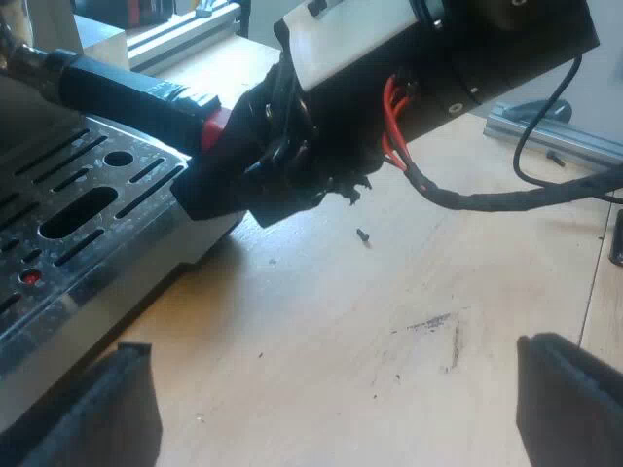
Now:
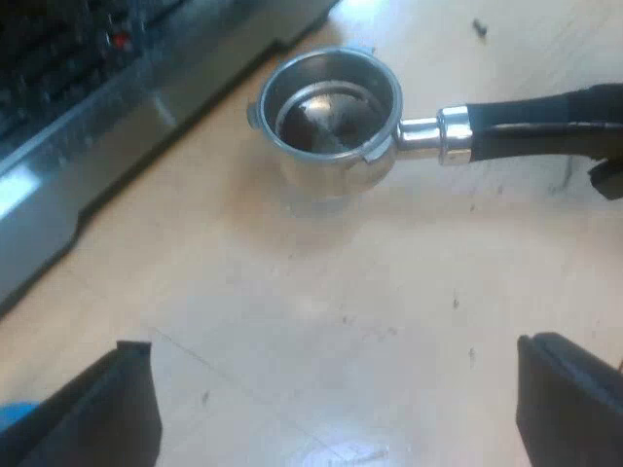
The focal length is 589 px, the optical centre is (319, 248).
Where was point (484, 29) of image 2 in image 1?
[366, 236]
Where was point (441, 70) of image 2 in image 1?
[333, 273]
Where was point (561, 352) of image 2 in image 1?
on the gripper
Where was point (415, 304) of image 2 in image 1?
out of view
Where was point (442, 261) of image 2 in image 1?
[353, 451]
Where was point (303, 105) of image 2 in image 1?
moved
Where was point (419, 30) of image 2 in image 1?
[311, 242]
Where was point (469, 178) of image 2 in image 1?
[369, 367]
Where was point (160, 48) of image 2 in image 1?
[69, 281]
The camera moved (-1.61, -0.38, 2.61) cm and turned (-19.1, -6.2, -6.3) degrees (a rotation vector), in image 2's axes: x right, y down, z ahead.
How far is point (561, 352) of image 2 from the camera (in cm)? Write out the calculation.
Same point in image 1: it moves with the camera, so can't triangulate
Estimated depth ≈ 10.4 cm
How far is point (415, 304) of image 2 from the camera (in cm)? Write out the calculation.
Same point in image 1: out of view, so can't triangulate
Estimated depth ≈ 29.5 cm
